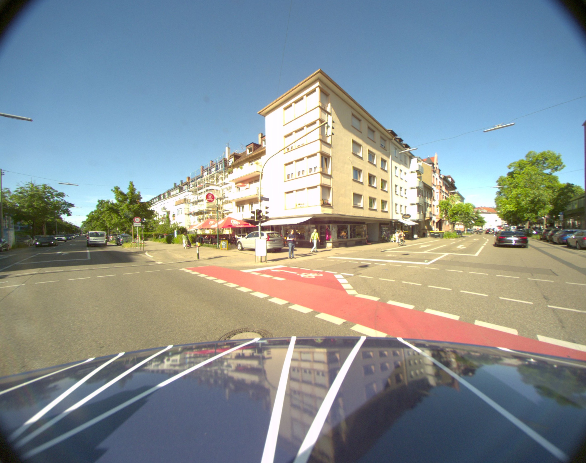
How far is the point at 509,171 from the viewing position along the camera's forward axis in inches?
1919

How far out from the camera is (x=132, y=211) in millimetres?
23266

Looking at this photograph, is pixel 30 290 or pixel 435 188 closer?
pixel 30 290

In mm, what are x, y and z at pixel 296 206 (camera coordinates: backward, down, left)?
(-19290, -2537, -249)

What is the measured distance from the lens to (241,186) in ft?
91.2

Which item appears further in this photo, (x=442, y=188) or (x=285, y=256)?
(x=442, y=188)

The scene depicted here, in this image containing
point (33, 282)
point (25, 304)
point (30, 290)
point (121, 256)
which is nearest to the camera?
point (25, 304)

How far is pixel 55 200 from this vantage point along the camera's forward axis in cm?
3799

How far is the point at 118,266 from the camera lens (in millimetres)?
11066

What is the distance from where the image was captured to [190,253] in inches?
652

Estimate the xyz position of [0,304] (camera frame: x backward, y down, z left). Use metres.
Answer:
(-4.95, 1.70, 7.07)

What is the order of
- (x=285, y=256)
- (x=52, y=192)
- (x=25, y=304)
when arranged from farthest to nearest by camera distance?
(x=52, y=192), (x=285, y=256), (x=25, y=304)

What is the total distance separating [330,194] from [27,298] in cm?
1740

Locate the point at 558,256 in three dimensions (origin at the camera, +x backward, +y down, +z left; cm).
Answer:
(-1241, 134, -1596)

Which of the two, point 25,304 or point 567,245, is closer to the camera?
point 25,304

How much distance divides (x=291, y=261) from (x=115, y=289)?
7720mm

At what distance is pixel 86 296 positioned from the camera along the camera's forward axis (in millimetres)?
5476

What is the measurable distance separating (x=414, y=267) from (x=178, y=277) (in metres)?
9.94

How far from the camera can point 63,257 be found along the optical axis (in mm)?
14745

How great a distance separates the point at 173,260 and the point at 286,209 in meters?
10.7

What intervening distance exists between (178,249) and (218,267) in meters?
12.3

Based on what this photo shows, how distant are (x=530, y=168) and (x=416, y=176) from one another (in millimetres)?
23185

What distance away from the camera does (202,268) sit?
33.1 feet
